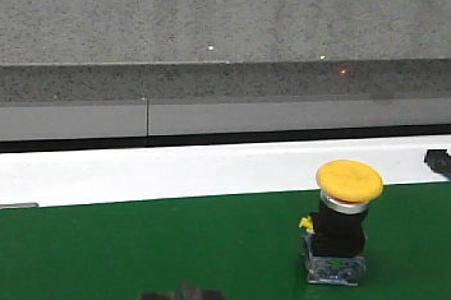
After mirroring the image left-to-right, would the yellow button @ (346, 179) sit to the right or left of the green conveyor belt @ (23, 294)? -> left
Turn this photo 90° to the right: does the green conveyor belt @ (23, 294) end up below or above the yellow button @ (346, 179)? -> above
